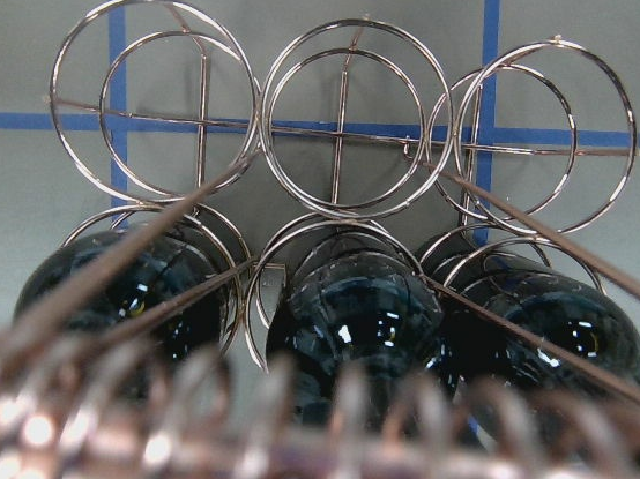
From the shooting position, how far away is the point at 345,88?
1.112 feet

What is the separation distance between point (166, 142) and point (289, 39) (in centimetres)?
10.1

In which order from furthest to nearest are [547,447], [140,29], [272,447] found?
1. [140,29]
2. [547,447]
3. [272,447]

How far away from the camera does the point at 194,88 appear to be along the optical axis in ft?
1.109

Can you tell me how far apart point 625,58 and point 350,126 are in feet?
0.613

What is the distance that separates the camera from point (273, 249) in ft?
1.132

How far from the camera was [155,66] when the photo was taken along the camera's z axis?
33.6 cm

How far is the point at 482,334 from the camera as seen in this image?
0.214 meters

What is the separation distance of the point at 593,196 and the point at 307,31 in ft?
0.714

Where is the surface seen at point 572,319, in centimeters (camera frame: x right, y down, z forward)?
(9.3, 3.0, 19.3)

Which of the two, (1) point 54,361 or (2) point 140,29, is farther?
(2) point 140,29

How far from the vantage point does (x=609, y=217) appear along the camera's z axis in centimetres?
35.4

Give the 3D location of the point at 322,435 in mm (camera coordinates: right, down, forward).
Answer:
(1, 53, 144)

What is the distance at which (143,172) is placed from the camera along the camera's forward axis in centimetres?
34.5

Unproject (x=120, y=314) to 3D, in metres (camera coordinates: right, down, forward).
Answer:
(-0.069, 0.026, 0.188)

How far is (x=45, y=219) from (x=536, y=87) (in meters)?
0.327

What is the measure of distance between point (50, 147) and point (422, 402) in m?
0.291

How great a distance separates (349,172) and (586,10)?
186 mm

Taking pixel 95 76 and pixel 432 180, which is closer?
pixel 432 180

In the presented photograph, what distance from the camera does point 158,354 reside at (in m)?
0.201

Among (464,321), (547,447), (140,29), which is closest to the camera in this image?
(547,447)

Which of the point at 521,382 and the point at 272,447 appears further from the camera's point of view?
the point at 521,382

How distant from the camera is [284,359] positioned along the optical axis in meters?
0.198
